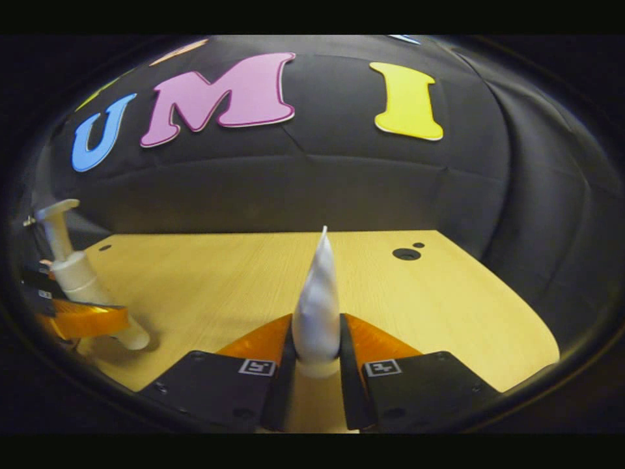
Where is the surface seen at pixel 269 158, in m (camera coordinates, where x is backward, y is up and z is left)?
(-0.393, 0.190, 0.094)

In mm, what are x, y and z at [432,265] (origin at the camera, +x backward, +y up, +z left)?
(-324, -63, -233)

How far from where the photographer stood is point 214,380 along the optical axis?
4.6 centimetres

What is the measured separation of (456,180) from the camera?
1.335 ft

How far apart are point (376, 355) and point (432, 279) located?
263 mm

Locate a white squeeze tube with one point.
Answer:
(316, 307)

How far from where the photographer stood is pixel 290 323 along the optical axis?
125 mm

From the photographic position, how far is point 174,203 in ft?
1.436

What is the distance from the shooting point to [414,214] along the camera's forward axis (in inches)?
18.80

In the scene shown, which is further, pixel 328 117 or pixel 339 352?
pixel 328 117

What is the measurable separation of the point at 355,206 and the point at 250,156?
28.0 centimetres

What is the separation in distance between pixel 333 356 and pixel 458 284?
0.944ft

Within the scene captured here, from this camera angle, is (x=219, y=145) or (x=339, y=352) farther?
(x=219, y=145)

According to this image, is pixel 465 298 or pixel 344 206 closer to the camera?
pixel 465 298

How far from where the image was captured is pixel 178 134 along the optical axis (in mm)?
325

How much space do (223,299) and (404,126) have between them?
52.5 centimetres

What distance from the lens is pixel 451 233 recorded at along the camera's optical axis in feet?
1.670

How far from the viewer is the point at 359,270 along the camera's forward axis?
0.324m

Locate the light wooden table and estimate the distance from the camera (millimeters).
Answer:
[224, 286], 279 millimeters
